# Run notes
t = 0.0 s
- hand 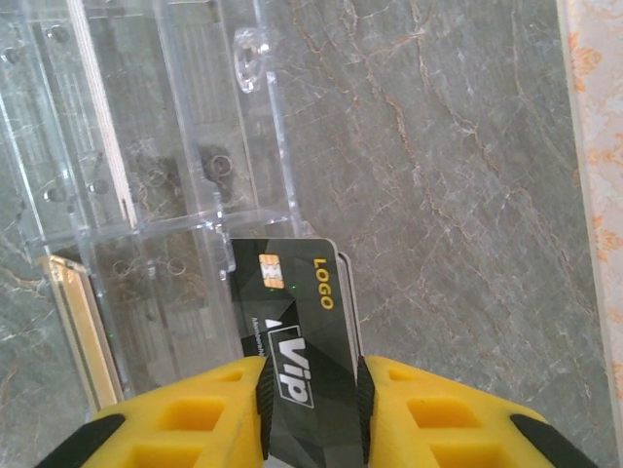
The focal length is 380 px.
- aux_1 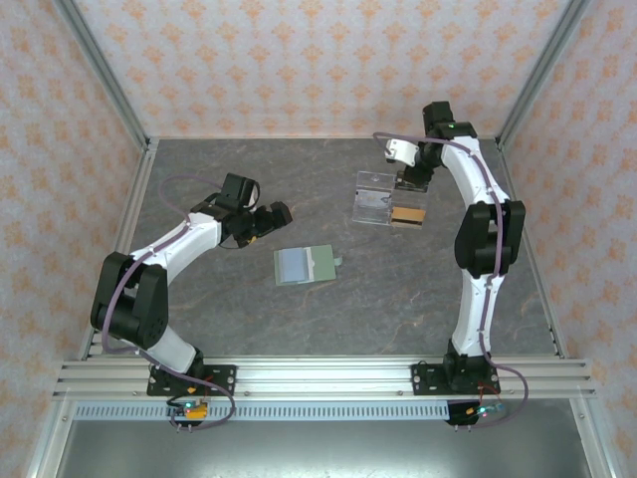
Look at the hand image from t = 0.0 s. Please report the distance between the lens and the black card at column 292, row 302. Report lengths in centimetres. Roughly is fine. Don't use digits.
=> twelve centimetres
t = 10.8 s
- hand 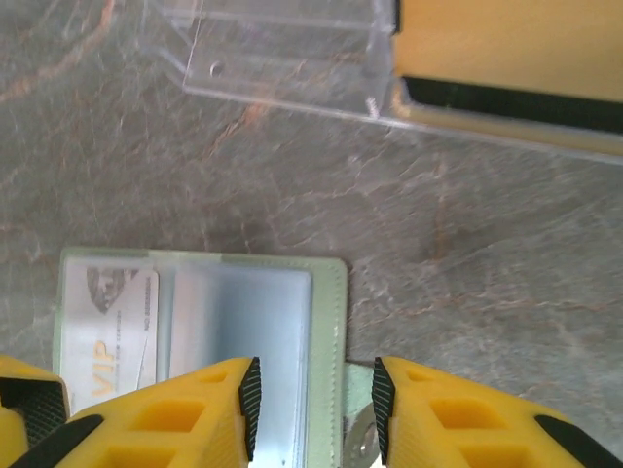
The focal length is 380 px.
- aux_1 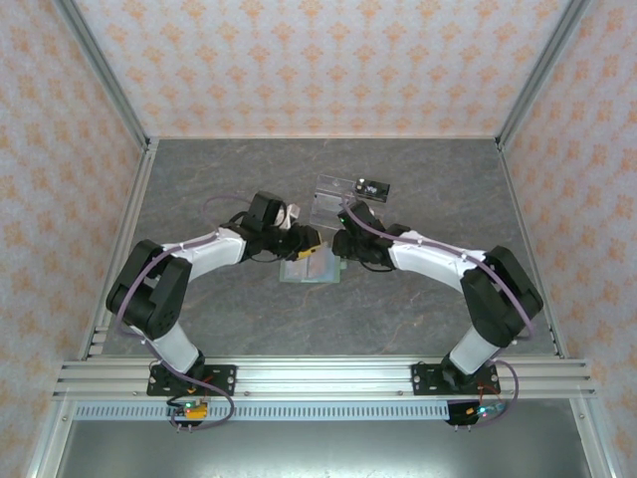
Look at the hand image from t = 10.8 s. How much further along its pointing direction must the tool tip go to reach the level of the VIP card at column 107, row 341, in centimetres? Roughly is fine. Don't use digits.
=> seven centimetres
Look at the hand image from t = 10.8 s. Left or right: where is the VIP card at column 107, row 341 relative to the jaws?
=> left
